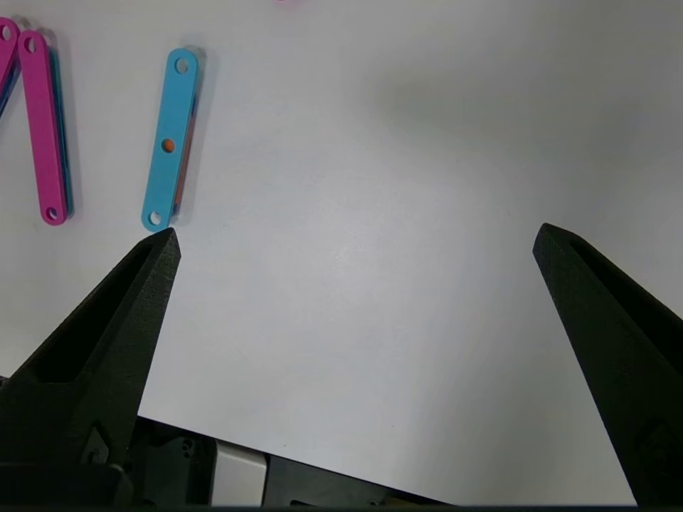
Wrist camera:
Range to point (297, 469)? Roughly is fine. The z-distance from the camera to point (297, 469) is 17 in.
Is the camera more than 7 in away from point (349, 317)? Yep
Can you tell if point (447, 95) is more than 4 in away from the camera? Yep
